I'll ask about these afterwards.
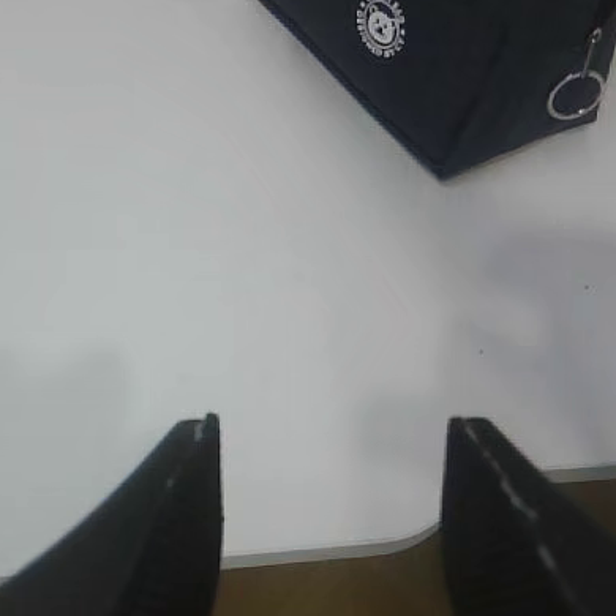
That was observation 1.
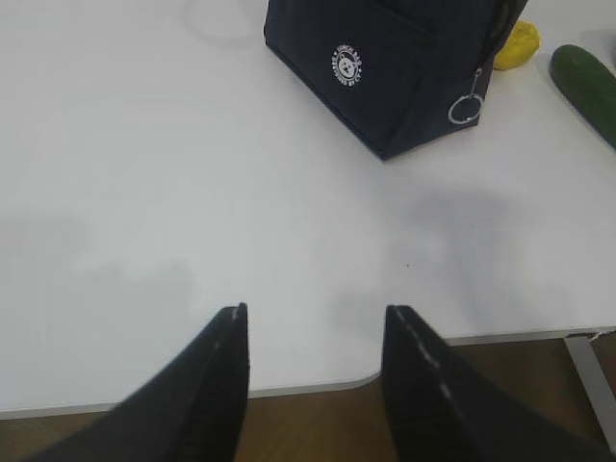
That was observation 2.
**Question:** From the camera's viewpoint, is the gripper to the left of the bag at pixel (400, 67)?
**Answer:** yes

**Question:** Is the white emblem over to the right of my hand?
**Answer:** yes

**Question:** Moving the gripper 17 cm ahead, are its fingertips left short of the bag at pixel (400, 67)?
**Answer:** yes

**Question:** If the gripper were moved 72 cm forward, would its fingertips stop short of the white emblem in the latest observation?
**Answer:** no

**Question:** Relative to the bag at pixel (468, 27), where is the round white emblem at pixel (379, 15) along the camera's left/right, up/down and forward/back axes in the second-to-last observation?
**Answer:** 3.7 cm to the left; 1.8 cm up; 3.7 cm forward

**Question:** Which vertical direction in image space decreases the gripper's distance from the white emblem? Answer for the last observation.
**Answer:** up

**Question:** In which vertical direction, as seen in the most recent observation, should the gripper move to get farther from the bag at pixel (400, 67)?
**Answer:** down

